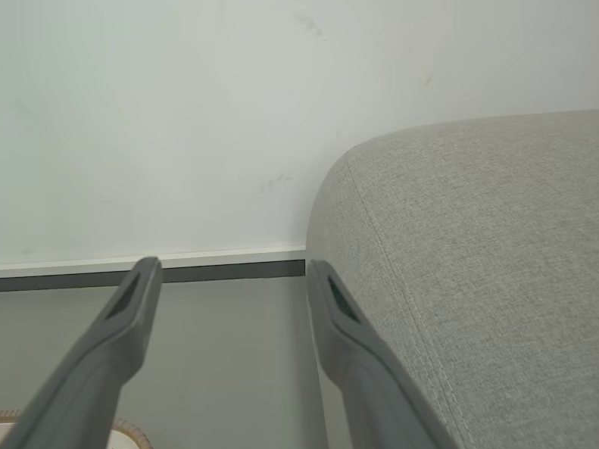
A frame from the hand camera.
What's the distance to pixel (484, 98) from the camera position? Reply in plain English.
About 22.3 in from the camera.
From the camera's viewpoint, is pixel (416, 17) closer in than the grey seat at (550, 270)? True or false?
false
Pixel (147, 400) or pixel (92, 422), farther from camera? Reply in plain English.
That would be pixel (147, 400).
